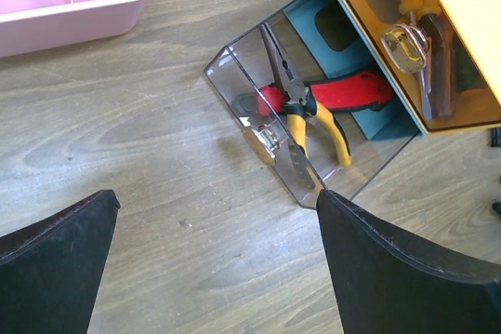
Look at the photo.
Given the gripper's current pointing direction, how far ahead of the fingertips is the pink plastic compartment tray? 12.9 cm
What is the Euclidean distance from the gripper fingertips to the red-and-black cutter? 23.6 cm
